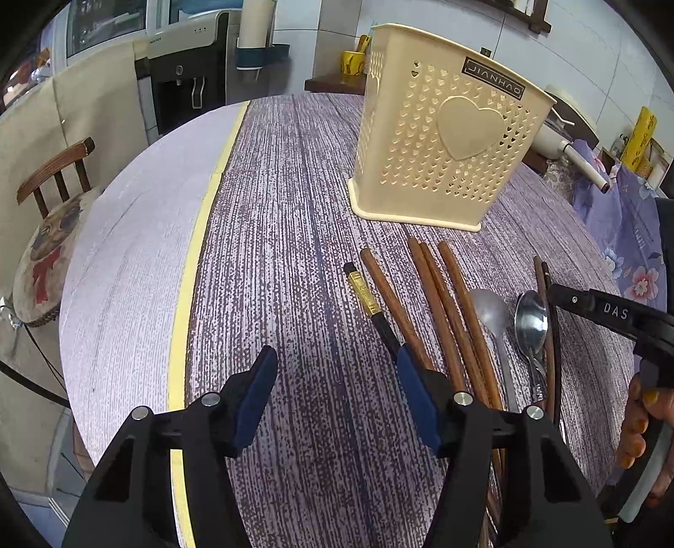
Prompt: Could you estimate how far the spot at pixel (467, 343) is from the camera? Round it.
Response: It's roughly 6 inches from the lens.

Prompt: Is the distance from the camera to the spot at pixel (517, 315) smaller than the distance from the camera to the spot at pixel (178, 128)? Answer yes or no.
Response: Yes

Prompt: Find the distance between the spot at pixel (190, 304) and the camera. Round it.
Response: About 6 inches.

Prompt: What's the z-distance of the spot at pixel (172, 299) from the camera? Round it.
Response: That's 6 inches.

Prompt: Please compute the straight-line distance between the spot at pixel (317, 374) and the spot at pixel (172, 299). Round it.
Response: Estimated: 4 inches.

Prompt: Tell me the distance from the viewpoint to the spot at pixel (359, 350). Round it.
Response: It's roughly 6 inches from the lens.

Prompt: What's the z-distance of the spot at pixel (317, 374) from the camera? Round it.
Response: Around 5 inches.

